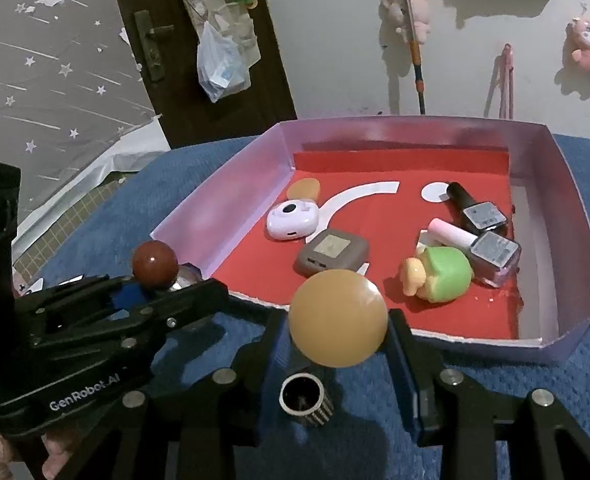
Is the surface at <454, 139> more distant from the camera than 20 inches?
no
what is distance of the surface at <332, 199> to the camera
It's about 13.0 inches away.
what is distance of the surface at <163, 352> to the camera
It's about 9.4 inches away.
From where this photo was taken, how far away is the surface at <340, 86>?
Roughly 54.3 inches from the viewpoint.
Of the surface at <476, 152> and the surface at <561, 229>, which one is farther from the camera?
The surface at <476, 152> lies farther out.
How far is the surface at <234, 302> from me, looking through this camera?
It's roughly 10.1 inches from the lens.
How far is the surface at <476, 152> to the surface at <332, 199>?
About 6.4 inches, straight-line.
